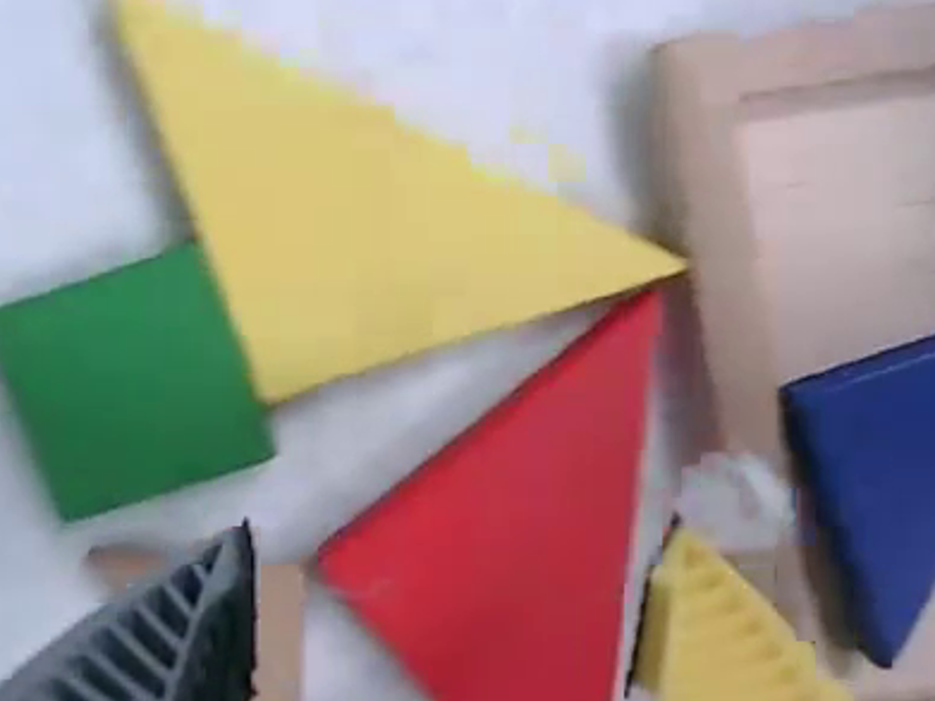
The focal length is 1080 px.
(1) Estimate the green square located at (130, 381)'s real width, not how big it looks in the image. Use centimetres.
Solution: approximately 3.6 cm
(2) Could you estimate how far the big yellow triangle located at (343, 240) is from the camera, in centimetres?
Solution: approximately 16.6 cm
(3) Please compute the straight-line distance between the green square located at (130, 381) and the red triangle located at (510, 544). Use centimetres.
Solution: approximately 6.5 cm
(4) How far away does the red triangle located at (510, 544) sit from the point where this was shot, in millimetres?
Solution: approximately 171 mm
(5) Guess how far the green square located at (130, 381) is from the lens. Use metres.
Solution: approximately 0.167 m
